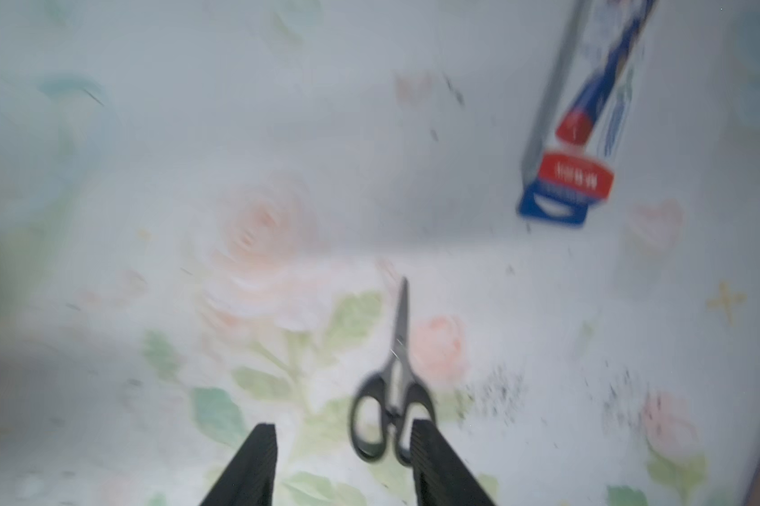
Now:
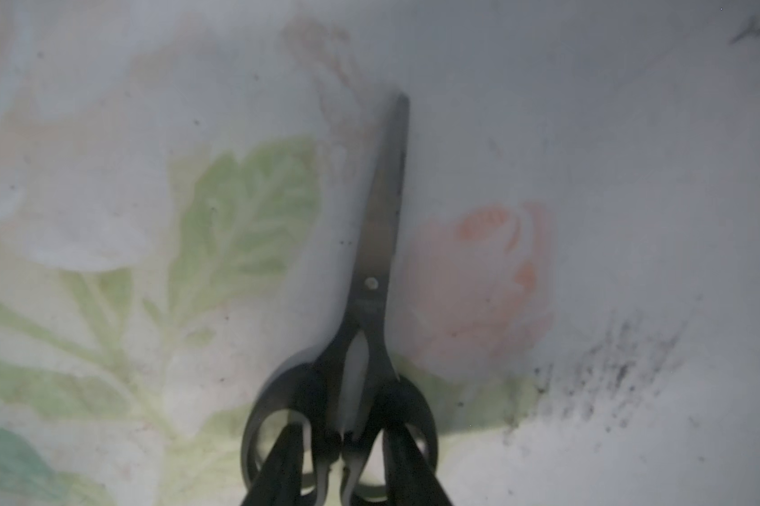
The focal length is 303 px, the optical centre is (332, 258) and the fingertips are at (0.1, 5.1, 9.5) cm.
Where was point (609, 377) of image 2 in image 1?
[499, 393]
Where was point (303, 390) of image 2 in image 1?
[372, 384]
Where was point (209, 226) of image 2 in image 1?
[342, 317]
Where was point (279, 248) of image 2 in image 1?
[365, 327]
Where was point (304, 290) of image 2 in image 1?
[373, 344]
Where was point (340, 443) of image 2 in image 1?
[392, 416]
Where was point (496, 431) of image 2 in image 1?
[454, 420]
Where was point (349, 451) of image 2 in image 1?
[397, 420]
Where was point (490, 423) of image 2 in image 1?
[451, 415]
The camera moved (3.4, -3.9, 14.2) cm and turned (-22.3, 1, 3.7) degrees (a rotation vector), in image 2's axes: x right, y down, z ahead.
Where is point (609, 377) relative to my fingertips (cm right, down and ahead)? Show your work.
In image 1: (499, 393)
Lens distortion: small
Without the rotation = (499, 393) rotated by (22.3, -1, -3.7) degrees = (483, 257)
Disparity in x = 483 − 609 = -126 px
Pixels from centre = 483 − 332 = 151 px
Depth = (focal length × move right − pixels from centre × move ahead) ÷ disparity = (303 × 3.4 − 151 × 14.2) ÷ (-126) = (1030.2 − 2144.2) ÷ (-126) = -1114 ÷ (-126) = 8.8 cm
Right of the camera ≈ 8.1 cm
Down from the camera ≈ 3.2 cm
Offset = (right, down, depth) − fingertips = (8.1, 3.2, 8.8) − (0.1, 5.1, 9.5) = (8.0, -1.9, -0.7) cm
Between the fingers? no
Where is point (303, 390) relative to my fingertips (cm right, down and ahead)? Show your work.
In image 1: (372, 384)
Lens distortion: small
Without the rotation = (372, 384) rotated by (22.3, -1, -3.7) degrees = (368, 257)
Disparity in y = 257 − 390 = -133 px
Pixels from centre = 257 − 258 = -1 px
Depth = (focal length × move down − pixels from centre × move ahead) ÷ disparity = (303 × (-3.9) − (-1) × 14.2) ÷ (-133) = (-1181.7 − (-14.2)) ÷ (-133) = -1167.5 ÷ (-133) = 8.8 cm
Right of the camera ≈ -0.8 cm
Down from the camera ≈ 3.6 cm
Offset = (right, down, depth) − fingertips = (-0.8, 3.6, 8.8) − (0.1, 5.1, 9.5) = (-0.9, -1.5, -0.7) cm
Between the fingers? maybe
